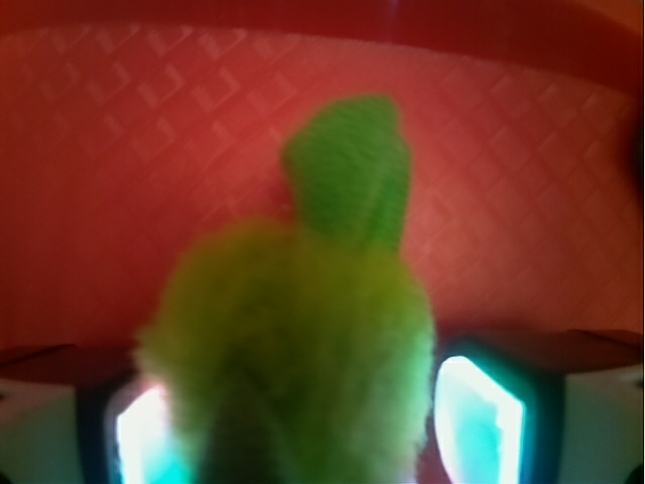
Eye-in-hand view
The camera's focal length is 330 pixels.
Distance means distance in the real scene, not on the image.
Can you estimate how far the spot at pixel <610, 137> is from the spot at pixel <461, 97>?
approx. 1.6in
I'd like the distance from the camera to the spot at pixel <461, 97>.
approx. 2.8in
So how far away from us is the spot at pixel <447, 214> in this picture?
approx. 2.8in
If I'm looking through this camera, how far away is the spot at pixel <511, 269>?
approx. 2.8in
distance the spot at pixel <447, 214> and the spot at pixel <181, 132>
approx. 2.4in
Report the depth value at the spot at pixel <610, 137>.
approx. 2.9in
